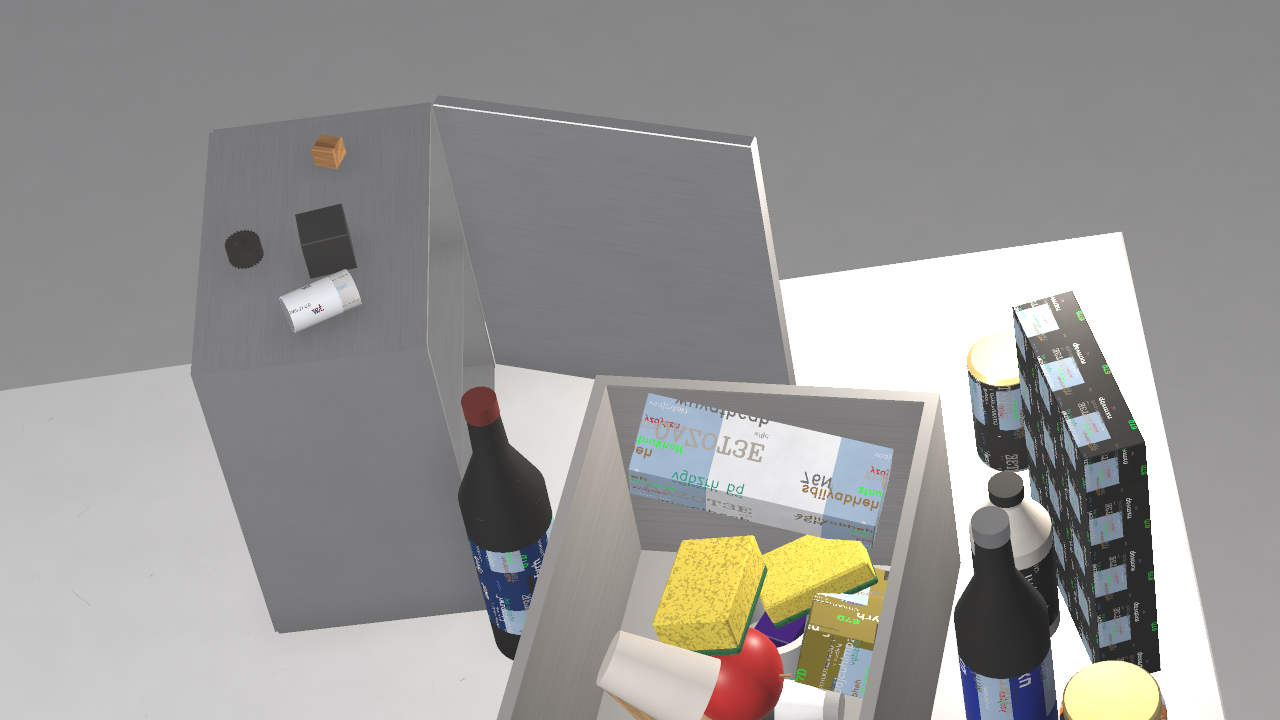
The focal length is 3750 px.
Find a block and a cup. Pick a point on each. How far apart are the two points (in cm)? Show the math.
Block: at (325, 241), depth ≈ 317.2 cm
Cup: at (658, 677), depth ≈ 301.4 cm
Difference across the image ≈ 45.3 cm
Depth difference = 317.2 - 301.4 = 15.8 cm
Distance = √(difference across the image² + depth difference²) = √(45.3² + 15.8²) = 48.0 cm
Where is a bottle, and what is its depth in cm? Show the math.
Position in the image: (1003, 632)
Opposite edges: (954, 620), (1047, 610)
Size in the image = √((1047 - 954)² + (620 - 610)²) = 94 px
Physical size ≈ 7.5 cm
Distance = focal length × physical size / size in the image = 3750 × 7.5 / 94 = 299.2 cm
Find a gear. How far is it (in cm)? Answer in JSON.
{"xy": [244, 249], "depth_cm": 321.1}
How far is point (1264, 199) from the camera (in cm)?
484.1
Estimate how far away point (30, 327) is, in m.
5.003
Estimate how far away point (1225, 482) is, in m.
4.516
